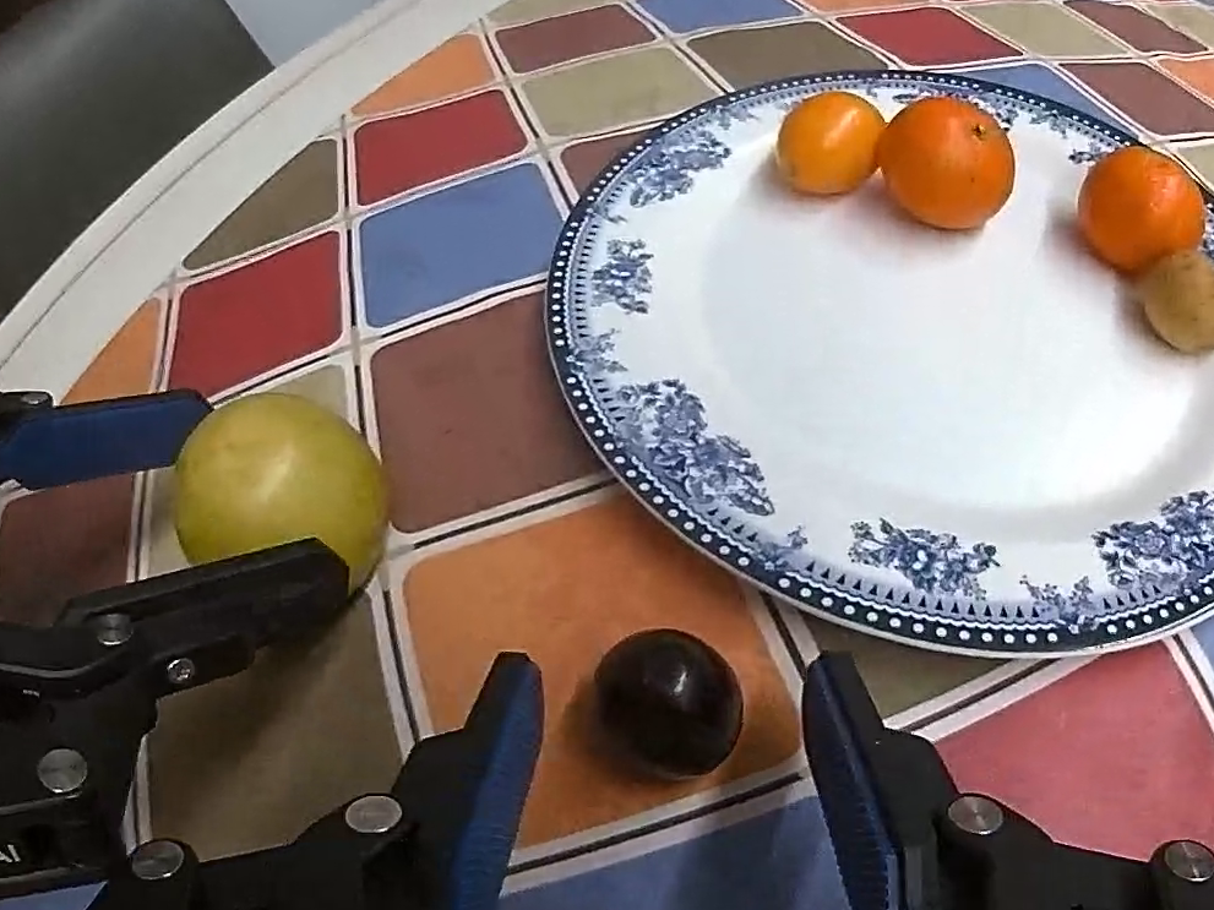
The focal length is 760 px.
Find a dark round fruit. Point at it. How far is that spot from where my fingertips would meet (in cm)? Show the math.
Where the fingertips would meet: pixel (678, 677), depth ≈ 12.9 cm
Dark round fruit: pixel (668, 704), depth ≈ 11.8 cm
Ahead = object depth − fingertip depth = 11.8 − 12.9 = -1.1 cm
Right of the fingertips ≈ -0.2 cm
Down from the fingertips ≈ 0.2 cm
Total distance = √(ahead² + right² + down²) = √((-1.1)² + (-0.2)² + 0.2²) = 1.1 cm
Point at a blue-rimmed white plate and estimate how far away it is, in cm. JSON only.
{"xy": [907, 423], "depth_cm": 16.7}
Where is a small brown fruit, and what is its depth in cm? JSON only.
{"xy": [1191, 300], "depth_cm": 15.9}
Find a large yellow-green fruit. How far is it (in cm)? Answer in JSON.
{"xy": [282, 490], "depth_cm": 13.2}
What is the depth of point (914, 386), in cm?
17.3
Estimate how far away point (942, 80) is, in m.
0.241
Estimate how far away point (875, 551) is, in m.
0.141
